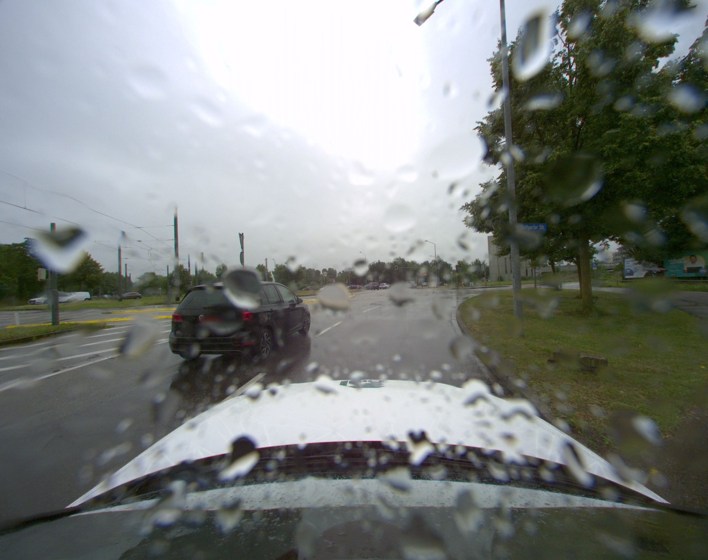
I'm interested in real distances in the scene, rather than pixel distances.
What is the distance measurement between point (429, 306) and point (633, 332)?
63.3m

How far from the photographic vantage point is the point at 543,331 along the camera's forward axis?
6952 millimetres

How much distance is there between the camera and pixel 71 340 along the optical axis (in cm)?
759

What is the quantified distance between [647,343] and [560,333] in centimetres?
149

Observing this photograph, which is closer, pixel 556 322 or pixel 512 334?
pixel 512 334

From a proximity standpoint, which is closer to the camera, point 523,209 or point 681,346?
point 681,346

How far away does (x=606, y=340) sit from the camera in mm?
6028

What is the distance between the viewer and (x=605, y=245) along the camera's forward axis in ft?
50.3

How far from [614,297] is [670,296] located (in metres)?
2.76

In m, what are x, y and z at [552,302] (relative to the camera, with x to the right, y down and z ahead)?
(11.31, 1.25, 15.10)

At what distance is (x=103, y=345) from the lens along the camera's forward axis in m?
7.09

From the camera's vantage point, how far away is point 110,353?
6.16 metres

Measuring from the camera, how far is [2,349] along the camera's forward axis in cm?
673

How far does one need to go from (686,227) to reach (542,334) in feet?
123

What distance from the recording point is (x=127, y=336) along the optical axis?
8.11 metres

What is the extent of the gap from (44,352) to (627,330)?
14238mm

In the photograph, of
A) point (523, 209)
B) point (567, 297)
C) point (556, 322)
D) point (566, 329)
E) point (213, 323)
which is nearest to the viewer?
point (213, 323)

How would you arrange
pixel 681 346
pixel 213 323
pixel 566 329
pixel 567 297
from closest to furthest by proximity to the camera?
pixel 213 323 < pixel 681 346 < pixel 566 329 < pixel 567 297

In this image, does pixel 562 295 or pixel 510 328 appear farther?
pixel 562 295

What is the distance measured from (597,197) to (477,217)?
4.38 meters

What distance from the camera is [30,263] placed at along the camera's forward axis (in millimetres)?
58397

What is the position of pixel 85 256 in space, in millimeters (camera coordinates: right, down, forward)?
(-57942, -5056, 58703)

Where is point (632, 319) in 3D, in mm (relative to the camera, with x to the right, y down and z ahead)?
(9095, 1260, 8624)
